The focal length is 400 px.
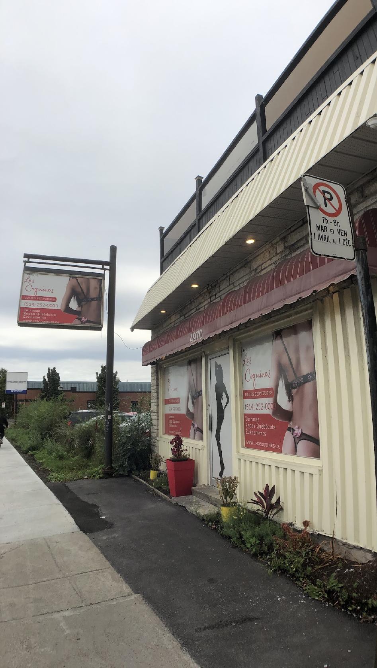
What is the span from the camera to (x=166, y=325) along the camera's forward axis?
406 inches

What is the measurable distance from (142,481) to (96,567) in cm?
485

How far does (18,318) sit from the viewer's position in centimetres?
1044

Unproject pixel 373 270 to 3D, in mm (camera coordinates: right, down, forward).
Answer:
(1678, -581, 3613)

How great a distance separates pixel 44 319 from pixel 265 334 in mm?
6785

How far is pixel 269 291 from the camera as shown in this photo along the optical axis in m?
4.97

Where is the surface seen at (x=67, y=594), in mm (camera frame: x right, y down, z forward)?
(-1138, 2446, 3729)

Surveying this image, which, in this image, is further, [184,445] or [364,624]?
[184,445]

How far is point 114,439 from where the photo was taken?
10.8 m

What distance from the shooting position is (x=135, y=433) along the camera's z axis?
1081 centimetres

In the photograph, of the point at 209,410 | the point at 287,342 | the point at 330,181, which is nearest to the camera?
the point at 330,181

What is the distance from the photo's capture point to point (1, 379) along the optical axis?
50969 mm

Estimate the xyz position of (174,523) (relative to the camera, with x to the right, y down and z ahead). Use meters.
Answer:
(-0.21, 2.81, 5.87)

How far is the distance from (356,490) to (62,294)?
8.80m

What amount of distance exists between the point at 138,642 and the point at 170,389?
23.5 feet

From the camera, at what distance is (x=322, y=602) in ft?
11.3

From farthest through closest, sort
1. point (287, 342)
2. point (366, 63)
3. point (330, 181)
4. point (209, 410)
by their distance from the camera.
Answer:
point (209, 410)
point (287, 342)
point (366, 63)
point (330, 181)

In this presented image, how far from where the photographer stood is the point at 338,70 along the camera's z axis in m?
4.62

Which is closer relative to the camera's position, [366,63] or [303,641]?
[303,641]

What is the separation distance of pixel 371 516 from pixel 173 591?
2.03 meters

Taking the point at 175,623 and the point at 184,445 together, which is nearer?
the point at 175,623

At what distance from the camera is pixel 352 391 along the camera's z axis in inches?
166

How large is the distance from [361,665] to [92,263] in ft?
32.3
